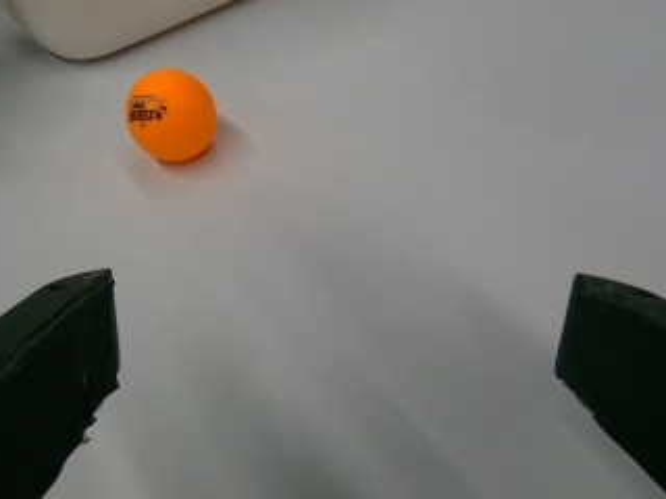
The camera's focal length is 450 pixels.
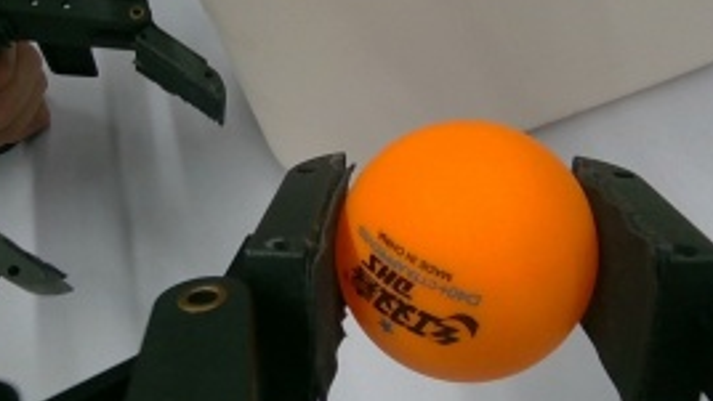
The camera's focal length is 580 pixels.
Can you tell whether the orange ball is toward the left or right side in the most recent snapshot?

right

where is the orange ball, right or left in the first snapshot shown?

left

